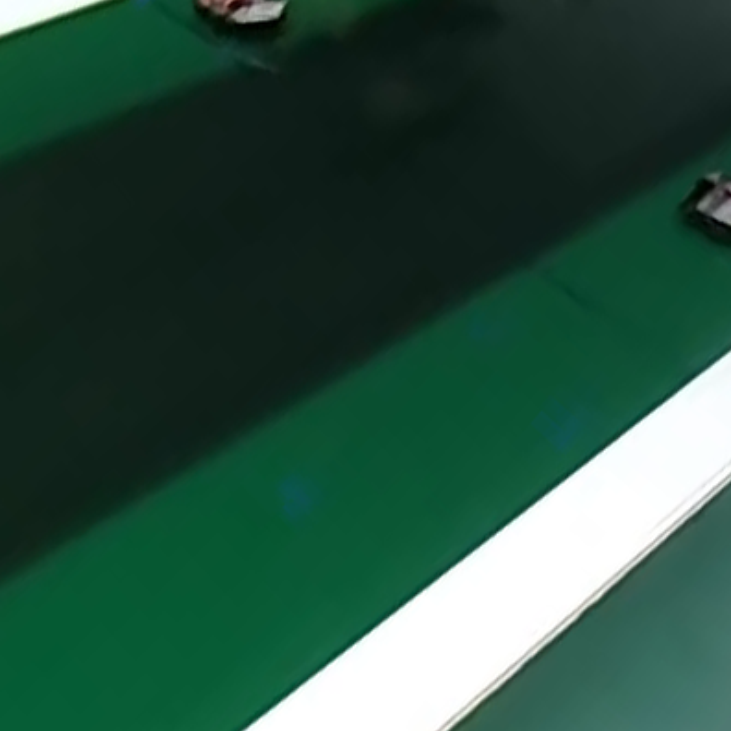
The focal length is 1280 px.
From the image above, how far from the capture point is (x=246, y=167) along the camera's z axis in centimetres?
121.4

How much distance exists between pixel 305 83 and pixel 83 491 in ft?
1.74

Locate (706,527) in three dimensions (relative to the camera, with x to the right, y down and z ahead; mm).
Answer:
(125, 59, 472)

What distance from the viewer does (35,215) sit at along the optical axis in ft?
3.95

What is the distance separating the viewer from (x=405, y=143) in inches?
60.14

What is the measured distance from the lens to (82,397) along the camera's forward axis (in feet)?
4.17

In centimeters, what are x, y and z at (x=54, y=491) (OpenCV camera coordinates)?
(-30.5, 12.2, 128.7)

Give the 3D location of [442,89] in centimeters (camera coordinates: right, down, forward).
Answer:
(8.8, -31.9, 145.8)

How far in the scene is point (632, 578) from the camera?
0.45m

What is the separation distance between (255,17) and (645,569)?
0.39 m

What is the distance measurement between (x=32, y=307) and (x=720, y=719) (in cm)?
92.9

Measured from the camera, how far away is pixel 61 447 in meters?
1.28

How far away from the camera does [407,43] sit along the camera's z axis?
1.42 meters

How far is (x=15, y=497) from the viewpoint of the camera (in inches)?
50.24

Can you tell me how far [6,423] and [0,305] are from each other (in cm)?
11.7

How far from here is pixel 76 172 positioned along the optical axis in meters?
1.19

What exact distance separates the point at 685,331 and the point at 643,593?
26.0 cm
